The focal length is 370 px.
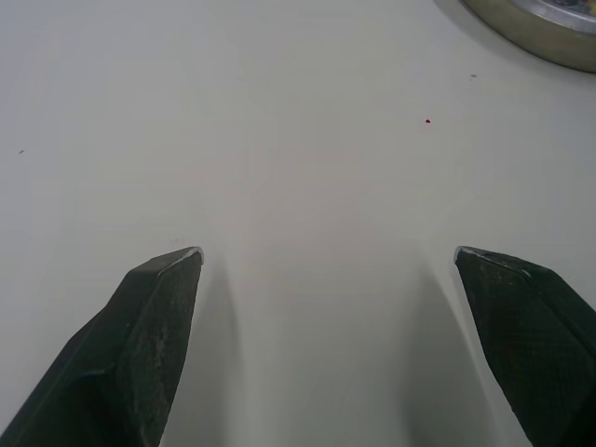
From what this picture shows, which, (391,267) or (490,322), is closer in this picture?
(490,322)

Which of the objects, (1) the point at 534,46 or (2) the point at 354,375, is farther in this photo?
(1) the point at 534,46

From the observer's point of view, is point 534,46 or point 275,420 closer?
point 275,420

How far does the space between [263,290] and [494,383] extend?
2.72 inches

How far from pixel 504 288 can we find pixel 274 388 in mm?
64

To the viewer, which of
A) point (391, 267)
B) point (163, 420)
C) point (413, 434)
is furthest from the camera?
point (391, 267)

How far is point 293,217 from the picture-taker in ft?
0.41

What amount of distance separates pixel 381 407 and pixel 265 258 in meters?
0.05

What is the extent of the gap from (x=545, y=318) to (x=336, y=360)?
0.182ft

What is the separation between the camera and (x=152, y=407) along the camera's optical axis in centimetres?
6.5

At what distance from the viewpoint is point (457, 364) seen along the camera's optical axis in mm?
101

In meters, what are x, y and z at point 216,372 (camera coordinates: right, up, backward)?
(-0.023, -0.042, -0.102)

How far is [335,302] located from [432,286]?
3.0cm

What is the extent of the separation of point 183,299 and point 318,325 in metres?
0.04

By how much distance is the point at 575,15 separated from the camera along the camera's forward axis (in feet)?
0.50

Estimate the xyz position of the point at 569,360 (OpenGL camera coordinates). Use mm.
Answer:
(45, -23, -60)

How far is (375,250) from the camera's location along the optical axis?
0.386 ft

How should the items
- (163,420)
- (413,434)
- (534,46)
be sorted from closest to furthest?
1. (163,420)
2. (413,434)
3. (534,46)

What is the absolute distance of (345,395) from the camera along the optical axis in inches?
3.90

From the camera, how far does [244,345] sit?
10.5cm

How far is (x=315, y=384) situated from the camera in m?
0.10

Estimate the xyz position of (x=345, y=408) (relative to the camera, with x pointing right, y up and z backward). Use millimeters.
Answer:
(12, -50, -98)

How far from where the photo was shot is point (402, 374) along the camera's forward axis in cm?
10.1
